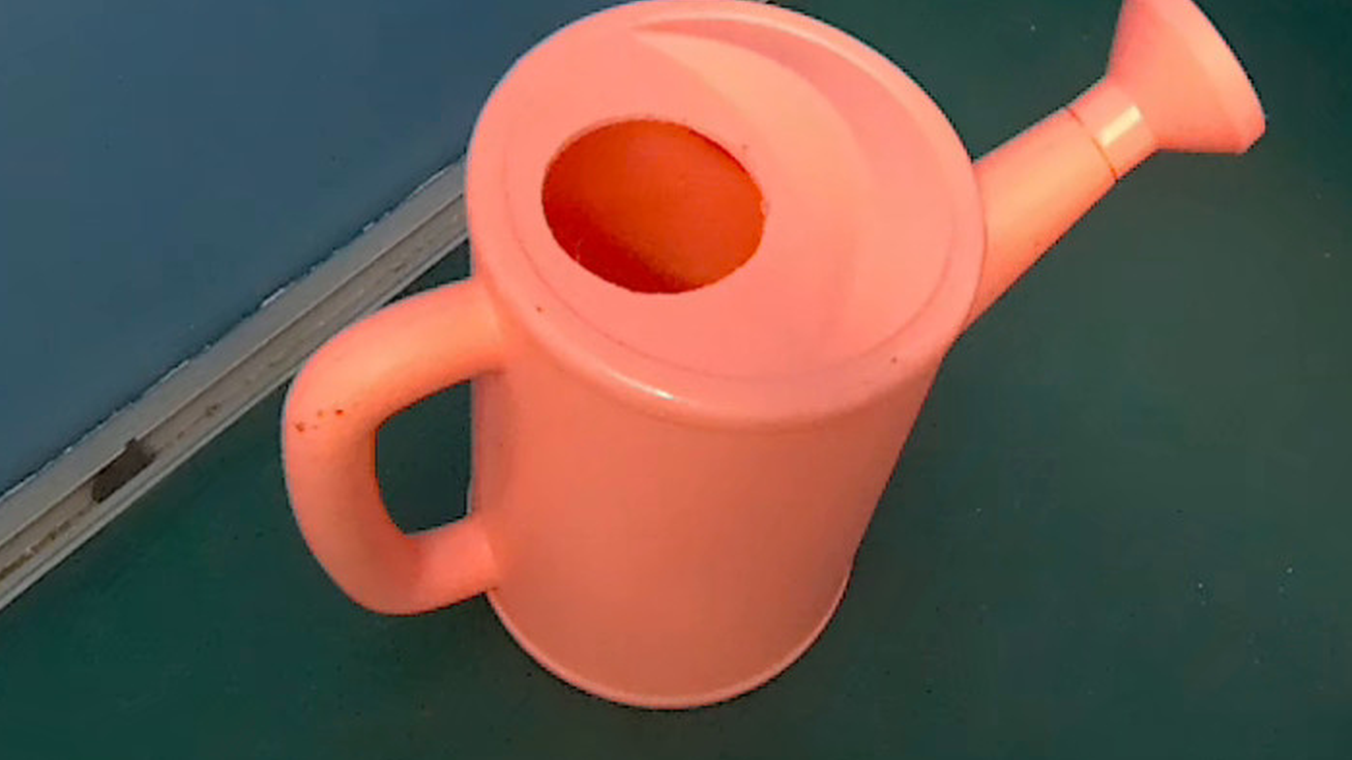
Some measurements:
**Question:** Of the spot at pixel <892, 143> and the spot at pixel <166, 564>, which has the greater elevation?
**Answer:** the spot at pixel <892, 143>

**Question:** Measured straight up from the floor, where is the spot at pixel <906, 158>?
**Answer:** 117 millimetres

